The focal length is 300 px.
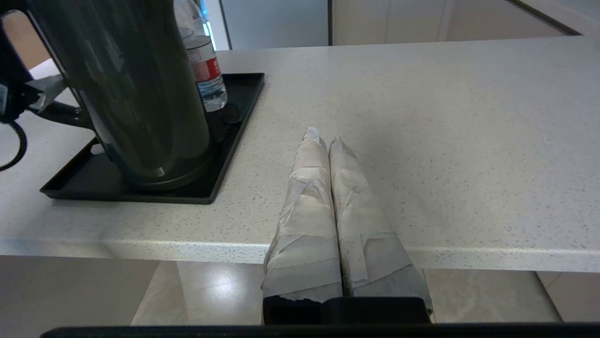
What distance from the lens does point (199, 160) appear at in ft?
1.302

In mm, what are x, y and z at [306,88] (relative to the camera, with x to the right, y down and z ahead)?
(9, -155, 571)

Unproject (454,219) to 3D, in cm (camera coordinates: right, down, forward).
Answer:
(17.0, 5.5, 33.4)

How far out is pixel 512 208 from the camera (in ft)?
1.112

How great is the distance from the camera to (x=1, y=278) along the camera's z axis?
66.0cm

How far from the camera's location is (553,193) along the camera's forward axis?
0.350 m

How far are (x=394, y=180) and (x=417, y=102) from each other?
7.85 inches

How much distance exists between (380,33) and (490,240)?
163.3 cm

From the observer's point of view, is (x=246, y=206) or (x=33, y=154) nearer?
(x=246, y=206)

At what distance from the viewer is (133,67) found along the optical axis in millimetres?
291

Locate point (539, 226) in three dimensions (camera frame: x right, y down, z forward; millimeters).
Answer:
(254, 60, 319)

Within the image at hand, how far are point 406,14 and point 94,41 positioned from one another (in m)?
1.698

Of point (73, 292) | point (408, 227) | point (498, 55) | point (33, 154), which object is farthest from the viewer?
point (73, 292)

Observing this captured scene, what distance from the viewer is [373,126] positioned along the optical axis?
1.548ft

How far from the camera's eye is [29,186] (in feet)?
1.345

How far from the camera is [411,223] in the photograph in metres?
0.334

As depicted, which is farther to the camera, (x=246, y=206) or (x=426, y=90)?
(x=426, y=90)

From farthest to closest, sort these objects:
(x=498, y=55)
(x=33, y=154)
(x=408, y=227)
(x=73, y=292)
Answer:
(x=73, y=292) > (x=498, y=55) > (x=33, y=154) > (x=408, y=227)

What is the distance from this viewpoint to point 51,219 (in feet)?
1.202

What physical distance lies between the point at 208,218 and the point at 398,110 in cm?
34.3

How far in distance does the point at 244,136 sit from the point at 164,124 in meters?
0.145

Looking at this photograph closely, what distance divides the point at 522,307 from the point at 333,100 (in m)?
1.073
